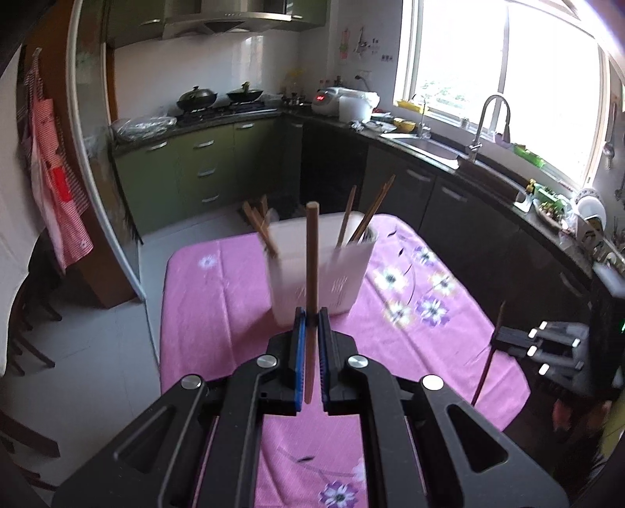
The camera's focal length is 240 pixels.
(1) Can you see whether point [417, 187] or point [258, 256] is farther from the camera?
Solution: point [417, 187]
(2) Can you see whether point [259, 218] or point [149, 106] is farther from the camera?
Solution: point [149, 106]
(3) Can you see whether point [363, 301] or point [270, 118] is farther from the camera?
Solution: point [270, 118]
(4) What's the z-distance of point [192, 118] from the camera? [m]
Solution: roughly 1.415 metres
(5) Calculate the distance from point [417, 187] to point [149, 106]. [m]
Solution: roughly 2.031 metres
